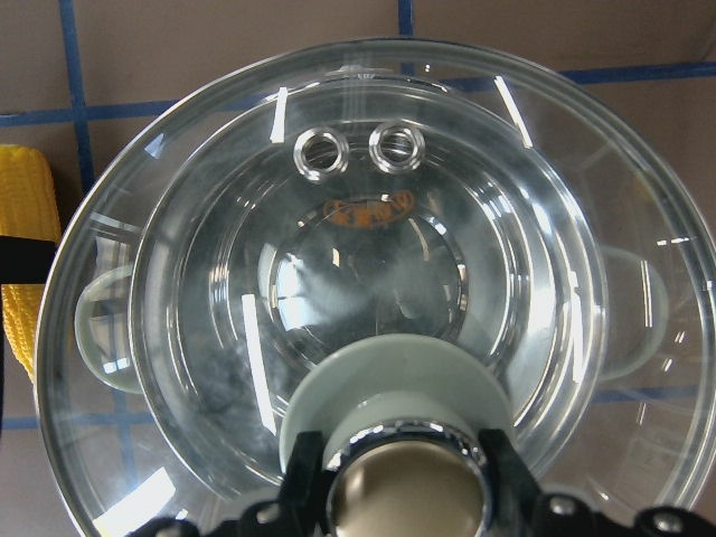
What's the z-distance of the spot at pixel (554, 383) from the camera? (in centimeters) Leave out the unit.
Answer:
22.5
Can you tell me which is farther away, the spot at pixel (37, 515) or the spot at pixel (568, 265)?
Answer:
spot at pixel (37, 515)
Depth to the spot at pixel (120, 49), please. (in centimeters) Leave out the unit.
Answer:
36.2
